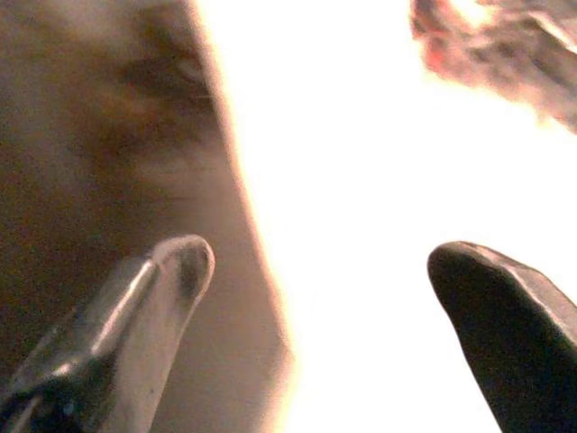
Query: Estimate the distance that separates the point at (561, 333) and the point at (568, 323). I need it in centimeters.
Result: 0.3 centimeters
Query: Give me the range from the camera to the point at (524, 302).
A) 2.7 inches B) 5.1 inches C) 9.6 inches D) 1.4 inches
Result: A
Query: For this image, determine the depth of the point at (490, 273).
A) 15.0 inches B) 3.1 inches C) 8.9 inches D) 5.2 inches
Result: B
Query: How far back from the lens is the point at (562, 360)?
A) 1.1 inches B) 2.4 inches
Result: B
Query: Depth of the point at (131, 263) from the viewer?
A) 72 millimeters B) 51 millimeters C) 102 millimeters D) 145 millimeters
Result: A
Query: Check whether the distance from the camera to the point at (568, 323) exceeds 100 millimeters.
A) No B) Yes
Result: A
